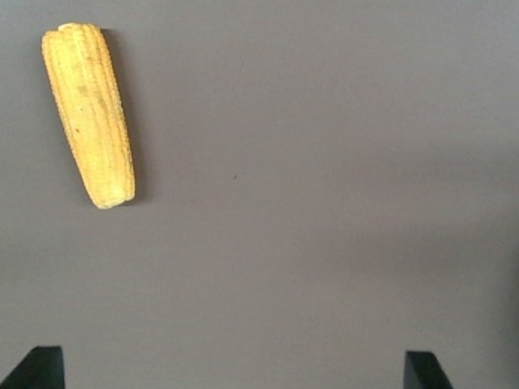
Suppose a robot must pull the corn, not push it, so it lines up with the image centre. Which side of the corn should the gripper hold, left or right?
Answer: right
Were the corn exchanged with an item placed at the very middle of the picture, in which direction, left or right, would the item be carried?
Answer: left
